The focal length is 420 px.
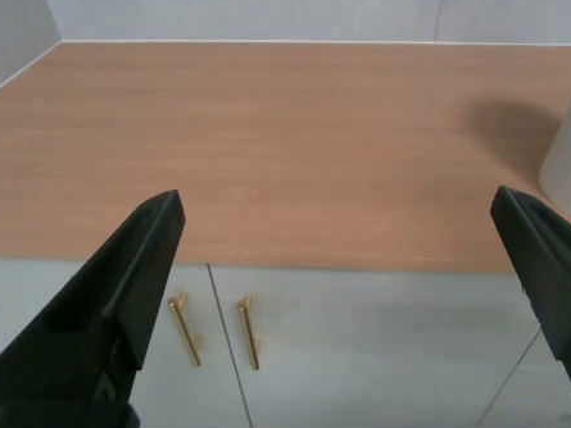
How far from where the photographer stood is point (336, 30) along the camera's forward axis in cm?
86.6

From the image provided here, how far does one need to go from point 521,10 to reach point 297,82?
0.49 meters

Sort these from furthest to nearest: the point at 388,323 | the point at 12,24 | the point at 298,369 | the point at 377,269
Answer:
1. the point at 12,24
2. the point at 298,369
3. the point at 388,323
4. the point at 377,269

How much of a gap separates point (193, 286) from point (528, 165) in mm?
456

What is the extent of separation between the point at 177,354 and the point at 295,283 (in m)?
0.26

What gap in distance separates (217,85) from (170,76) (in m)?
0.10

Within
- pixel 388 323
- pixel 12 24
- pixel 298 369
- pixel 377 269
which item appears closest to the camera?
pixel 377 269

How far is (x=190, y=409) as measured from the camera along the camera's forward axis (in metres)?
0.79

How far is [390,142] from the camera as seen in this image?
583 millimetres

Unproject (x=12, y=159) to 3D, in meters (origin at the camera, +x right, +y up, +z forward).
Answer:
(-0.370, 0.074, 0.580)

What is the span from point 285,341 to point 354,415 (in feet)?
1.01

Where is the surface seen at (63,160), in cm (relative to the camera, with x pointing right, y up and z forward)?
(-29.7, 7.1, 57.2)

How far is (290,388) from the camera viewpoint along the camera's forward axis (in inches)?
27.06

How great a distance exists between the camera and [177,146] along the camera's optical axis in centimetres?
58.8

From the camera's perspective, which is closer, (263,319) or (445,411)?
(263,319)

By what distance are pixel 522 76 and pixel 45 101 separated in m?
0.84

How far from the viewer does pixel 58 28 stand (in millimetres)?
912

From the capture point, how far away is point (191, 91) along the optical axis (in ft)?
2.37

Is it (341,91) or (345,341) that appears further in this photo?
(341,91)

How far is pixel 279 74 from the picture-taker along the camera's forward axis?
0.77m

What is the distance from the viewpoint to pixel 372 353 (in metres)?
0.58

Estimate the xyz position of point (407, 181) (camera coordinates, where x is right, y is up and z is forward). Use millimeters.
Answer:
(153, 41, 515)

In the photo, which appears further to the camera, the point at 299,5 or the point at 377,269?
the point at 299,5
